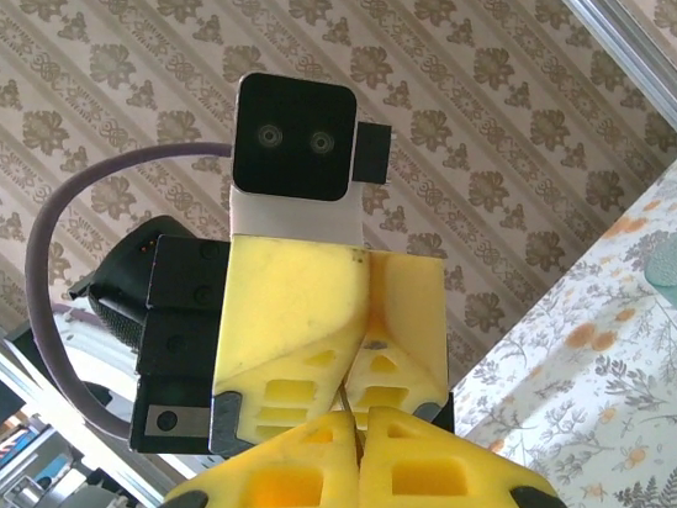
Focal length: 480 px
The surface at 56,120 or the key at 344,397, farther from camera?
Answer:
The surface at 56,120
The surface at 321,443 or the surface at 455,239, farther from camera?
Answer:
The surface at 455,239
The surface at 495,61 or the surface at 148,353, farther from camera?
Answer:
The surface at 495,61
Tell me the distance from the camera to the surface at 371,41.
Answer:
Around 74.3cm
